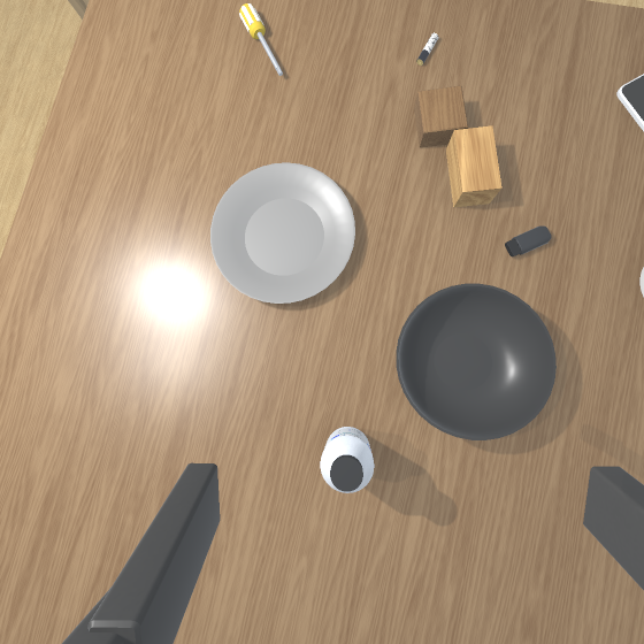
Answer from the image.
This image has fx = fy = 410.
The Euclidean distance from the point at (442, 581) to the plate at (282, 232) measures 46 centimeters.
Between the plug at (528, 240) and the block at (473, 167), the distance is 11 centimeters.
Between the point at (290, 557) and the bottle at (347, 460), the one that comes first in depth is the bottle at (347, 460).
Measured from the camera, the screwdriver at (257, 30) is 57 centimeters away.
